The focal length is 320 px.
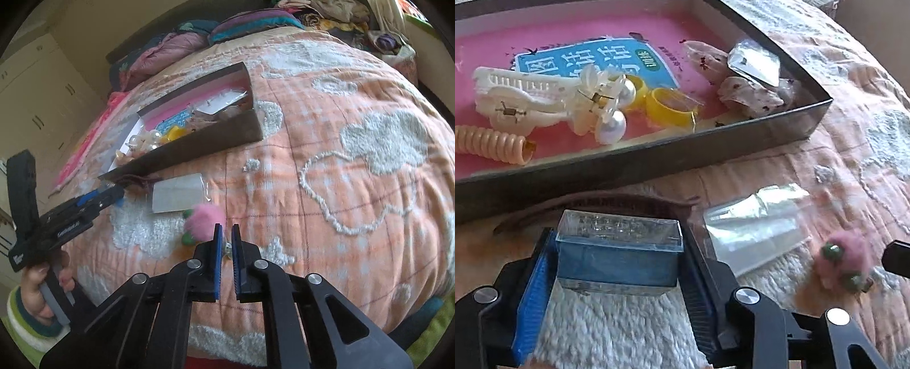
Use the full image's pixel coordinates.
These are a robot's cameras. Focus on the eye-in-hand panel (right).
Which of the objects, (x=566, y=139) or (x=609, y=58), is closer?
(x=566, y=139)

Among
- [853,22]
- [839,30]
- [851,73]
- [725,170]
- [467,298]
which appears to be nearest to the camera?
[467,298]

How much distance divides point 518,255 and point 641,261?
2.98 inches

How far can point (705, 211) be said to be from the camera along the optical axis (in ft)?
0.560

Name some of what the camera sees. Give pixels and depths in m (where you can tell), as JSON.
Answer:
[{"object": "brown hair clip", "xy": [605, 203], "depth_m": 0.144}, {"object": "beige coil tie", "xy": [484, 140]}, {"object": "dark tray", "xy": [563, 182], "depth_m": 0.146}, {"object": "yellow ring", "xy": [668, 104]}, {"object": "clear plastic packet", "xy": [756, 222]}, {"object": "small clear-lidded blue box", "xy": [619, 254]}]

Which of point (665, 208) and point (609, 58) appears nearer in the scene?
point (665, 208)

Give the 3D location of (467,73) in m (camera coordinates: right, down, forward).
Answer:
(-0.173, -0.092, 0.204)

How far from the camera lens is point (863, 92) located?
0.354 metres

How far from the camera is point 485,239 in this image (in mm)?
138

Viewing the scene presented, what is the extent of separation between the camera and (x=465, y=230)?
136 millimetres

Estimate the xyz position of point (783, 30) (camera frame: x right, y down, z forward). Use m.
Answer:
(0.155, -0.212, 0.398)

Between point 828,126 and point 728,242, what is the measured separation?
0.180 m

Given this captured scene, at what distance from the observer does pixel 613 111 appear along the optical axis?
0.178 m

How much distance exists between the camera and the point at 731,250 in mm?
167

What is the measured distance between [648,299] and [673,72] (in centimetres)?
18.3

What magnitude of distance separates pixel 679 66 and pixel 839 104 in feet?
0.593

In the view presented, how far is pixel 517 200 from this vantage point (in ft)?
0.463

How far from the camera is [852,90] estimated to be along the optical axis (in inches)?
13.50
